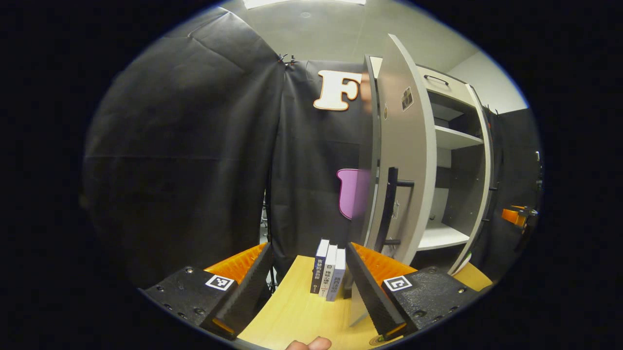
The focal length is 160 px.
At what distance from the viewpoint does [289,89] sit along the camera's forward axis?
2.546 feet

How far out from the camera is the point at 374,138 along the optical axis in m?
0.387

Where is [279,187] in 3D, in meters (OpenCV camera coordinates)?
(-0.156, 0.057, 0.780)

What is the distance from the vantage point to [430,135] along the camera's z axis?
143 millimetres

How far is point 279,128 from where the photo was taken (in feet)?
2.490

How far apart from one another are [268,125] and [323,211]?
571 millimetres

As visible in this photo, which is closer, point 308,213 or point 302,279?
point 302,279

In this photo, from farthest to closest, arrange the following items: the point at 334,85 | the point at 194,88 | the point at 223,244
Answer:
the point at 334,85 > the point at 223,244 > the point at 194,88

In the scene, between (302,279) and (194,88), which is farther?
(302,279)

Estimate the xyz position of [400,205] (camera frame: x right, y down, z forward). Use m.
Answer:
(0.144, 0.050, 0.214)

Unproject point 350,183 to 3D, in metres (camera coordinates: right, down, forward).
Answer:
(0.207, 0.038, 0.784)

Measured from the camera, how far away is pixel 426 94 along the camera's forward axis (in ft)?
0.453

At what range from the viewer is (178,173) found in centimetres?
29.1

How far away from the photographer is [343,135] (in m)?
0.764

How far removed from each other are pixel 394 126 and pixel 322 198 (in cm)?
60.9

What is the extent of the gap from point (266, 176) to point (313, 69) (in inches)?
31.18

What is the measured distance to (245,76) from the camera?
0.442 m

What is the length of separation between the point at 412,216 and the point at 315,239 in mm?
769

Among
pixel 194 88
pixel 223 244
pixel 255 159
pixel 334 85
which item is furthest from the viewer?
pixel 334 85

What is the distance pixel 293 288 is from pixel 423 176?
73.8 cm

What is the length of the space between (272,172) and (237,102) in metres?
0.427

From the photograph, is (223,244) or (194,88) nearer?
(194,88)

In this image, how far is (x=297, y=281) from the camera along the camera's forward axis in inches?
23.65
